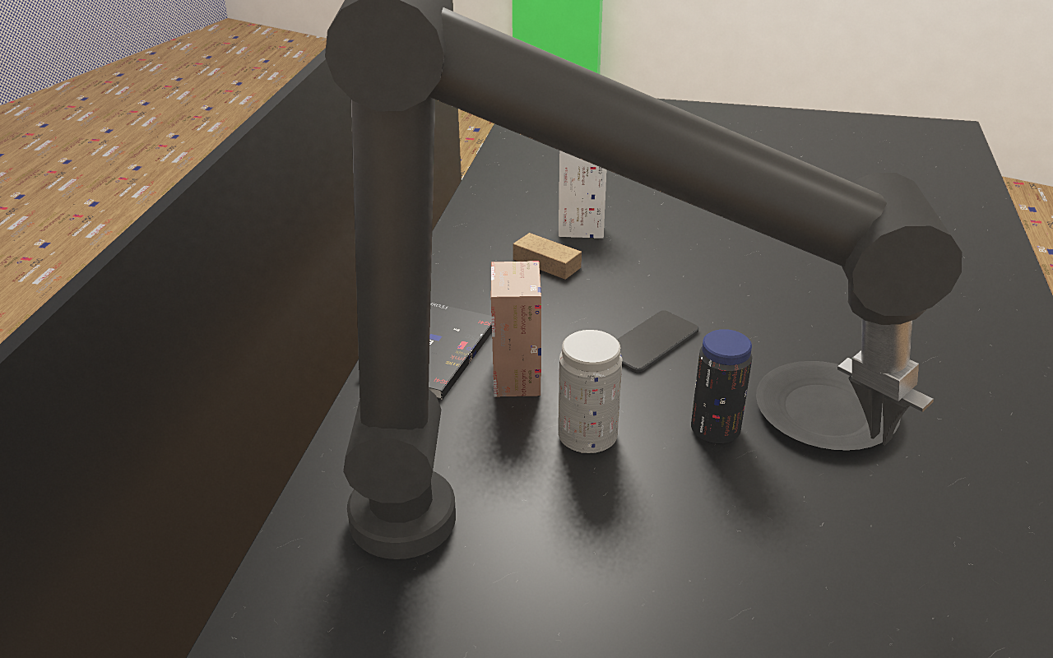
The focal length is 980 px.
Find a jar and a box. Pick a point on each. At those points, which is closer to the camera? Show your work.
Jar: pixel (589, 391), depth: about 120.9 cm
Box: pixel (581, 198), depth: about 169.3 cm
Compare the depths: 120.9 < 169.3
Closer to the camera: jar
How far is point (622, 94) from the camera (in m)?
0.846
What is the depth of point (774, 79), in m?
3.741
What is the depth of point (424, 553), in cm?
113.1
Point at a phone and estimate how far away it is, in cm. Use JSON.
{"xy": [654, 340], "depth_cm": 146.8}
